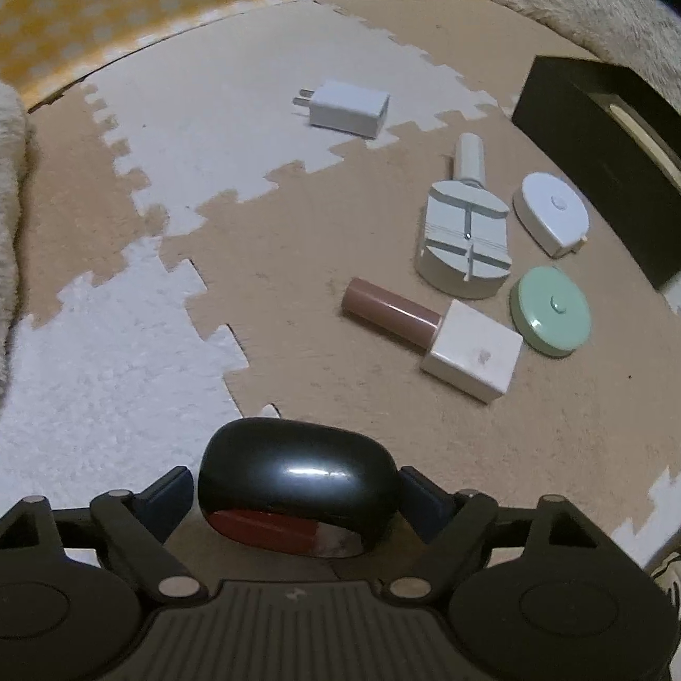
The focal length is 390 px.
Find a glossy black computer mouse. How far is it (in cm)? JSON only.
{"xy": [279, 485], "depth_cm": 12.5}
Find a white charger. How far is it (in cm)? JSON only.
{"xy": [346, 107], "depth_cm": 20.2}
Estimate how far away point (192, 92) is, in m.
0.247
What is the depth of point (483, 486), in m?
0.161
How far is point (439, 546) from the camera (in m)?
0.074
